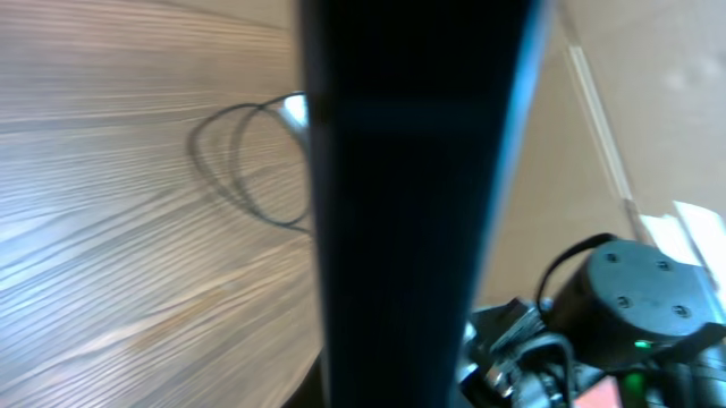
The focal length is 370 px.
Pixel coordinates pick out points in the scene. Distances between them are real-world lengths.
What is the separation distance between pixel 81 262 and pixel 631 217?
1.044 metres

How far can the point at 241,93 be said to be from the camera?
0.572 metres

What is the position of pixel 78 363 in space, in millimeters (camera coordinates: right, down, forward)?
(-252, 140, 323)

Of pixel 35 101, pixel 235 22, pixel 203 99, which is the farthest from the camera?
pixel 235 22

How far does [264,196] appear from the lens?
1.808 ft

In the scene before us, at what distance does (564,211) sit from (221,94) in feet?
2.807

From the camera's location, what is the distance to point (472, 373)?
171 mm

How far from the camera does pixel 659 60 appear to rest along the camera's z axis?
81.3cm

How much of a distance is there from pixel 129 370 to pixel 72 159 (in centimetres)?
21.5

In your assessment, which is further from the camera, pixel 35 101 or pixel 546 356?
pixel 35 101

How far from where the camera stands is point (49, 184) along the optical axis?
1.125 feet

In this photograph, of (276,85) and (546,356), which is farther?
(276,85)

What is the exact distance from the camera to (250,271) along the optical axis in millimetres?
494

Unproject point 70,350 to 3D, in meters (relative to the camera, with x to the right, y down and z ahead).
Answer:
(-0.258, 0.128, 0.321)

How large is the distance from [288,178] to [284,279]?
0.543ft

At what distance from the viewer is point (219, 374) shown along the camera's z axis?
1.382ft

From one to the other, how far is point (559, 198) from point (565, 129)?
0.177 m

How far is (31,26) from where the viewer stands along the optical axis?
0.369 meters

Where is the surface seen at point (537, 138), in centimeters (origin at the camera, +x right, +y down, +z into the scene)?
(45.7, -17.5, 97.0)

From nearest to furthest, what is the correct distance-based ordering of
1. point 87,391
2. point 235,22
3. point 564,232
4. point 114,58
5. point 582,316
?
point 582,316 < point 87,391 < point 114,58 < point 235,22 < point 564,232

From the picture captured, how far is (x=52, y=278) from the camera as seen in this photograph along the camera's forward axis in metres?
0.325

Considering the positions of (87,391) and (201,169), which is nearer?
(87,391)

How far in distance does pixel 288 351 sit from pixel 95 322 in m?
0.240
